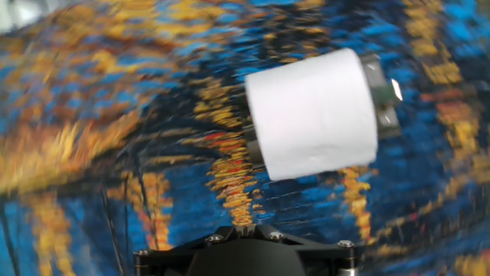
Estimate the toilet paper's real width, not how big it looks in the image.
[A] 10.8 cm
[B] 36.7 cm
[C] 24.4 cm
[D] 16.2 cm
Answer: [A] 10.8 cm
How far back from the lens is the toilet paper?
[A] 59.2 cm
[B] 32.0 cm
Answer: [B] 32.0 cm
